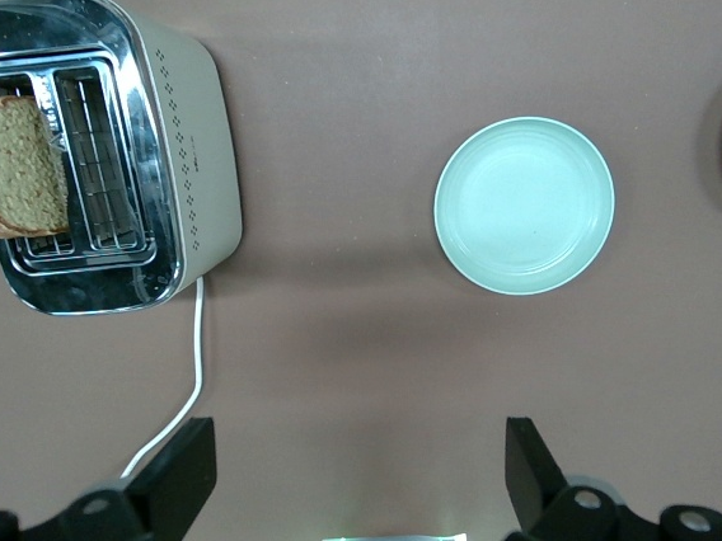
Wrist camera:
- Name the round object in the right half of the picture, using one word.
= Plate
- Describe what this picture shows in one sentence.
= A pale toaster with a slice of bread in one slot sits at the left of a grey-brown surface, with a light turquoise plate to the right and black gripper fingers at the bottom edge.
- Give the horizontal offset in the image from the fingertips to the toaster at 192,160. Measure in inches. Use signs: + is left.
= +6.5
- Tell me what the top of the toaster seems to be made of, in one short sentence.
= It seems to be made of shiny, polished metal.
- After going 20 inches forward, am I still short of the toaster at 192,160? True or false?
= False.
